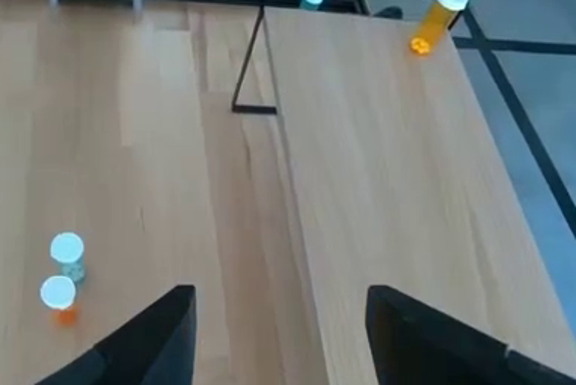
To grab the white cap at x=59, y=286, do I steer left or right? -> Left, as far as I can tell.
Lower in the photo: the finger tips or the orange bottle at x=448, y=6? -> The finger tips are lower in the photo.
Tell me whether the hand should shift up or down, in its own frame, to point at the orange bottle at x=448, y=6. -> Go up.
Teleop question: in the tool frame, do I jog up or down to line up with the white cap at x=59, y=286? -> It's down.
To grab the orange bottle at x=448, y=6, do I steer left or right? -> Right, as far as I can tell.
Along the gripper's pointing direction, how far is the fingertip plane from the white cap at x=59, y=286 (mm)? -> Roughly 256 millimeters.
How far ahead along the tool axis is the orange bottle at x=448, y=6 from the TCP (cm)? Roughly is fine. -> About 37 centimeters.
